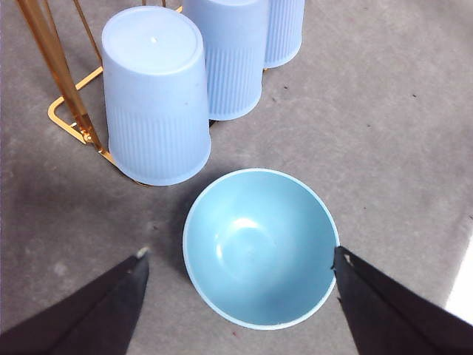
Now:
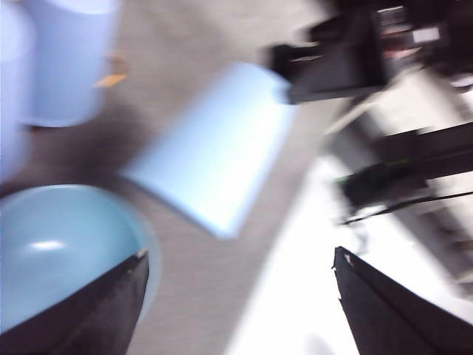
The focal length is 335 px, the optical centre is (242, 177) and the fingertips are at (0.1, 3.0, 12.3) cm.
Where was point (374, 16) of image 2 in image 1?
out of view
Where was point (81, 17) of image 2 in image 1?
[241, 10]
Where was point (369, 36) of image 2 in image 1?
out of view
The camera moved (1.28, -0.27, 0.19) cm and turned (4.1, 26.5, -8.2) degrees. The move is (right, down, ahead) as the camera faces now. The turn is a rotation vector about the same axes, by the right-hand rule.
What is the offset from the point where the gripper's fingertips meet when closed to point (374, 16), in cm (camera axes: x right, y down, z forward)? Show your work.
In image 1: out of view, so can't triangulate
Depth ≈ 22.9 cm
Right of the camera = (x − centre x) × depth ÷ focal length = (374 − 242) × 22.9 ÷ 335 = 9.0 cm
Down from the camera = (y − centre y) × depth ÷ focal length = (16 − 177) × 22.9 ÷ 335 = -11.0 cm
From the fingertips = (right, down, depth) − fingertips = (9.0, -11.0, 22.9) − (0.1, 3.0, 12.3) = (8.9, -14.0, 10.6) cm
Would closing now pinch that exact spot? no
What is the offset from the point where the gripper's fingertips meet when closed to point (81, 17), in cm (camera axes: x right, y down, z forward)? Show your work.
In image 1: (241, 10)
Lens distortion: small
Without the rotation = (241, 10) rotated by (-4.1, -26.5, 8.2) degrees = (103, 15)
Shift in x = 103 − 81 = 22 px
Pixels from centre = 103 − 242 = -139 px
Depth = (focal length × move right − pixels from centre × move ahead) ÷ shift = (335 × 1.28 − (-139) × 0.19) ÷ 22 = (428.8 − (-26.41)) ÷ 22 = 455.21 ÷ 22 = 20.7 cm
Right of the camera = (x − centre x) × depth ÷ focal length = (81 − 242) × 20.7 ÷ 335 = -9.9 cm
Down from the camera = (y − centre y) × depth ÷ focal length = (17 − 177) × 20.7 ÷ 335 = -9.9 cm
From the fingertips = (right, down, depth) − fingertips = (-9.9, -9.9, 20.7) − (0.1, 3.0, 12.3) = (-10.0, -12.9, 8.4) cm
Would closing now pinch that exact spot? no
